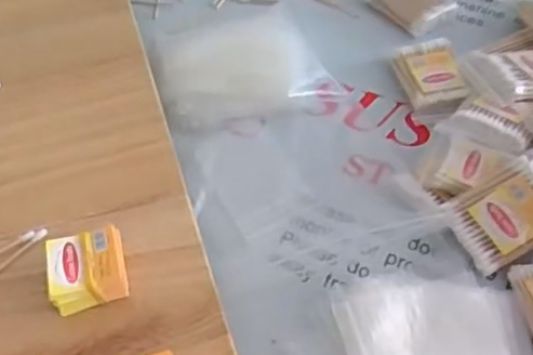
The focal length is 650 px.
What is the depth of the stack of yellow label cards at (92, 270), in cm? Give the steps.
Edge pixels: (46, 280), (125, 261)
True size ~ 5.1 cm
Apparent size = sqrt((125 - 46)**2 + (280 - 261)**2) = 81 px
Depth = focal length * true size / apparent size = 650 * 5.1 / 81 = 40.9 cm
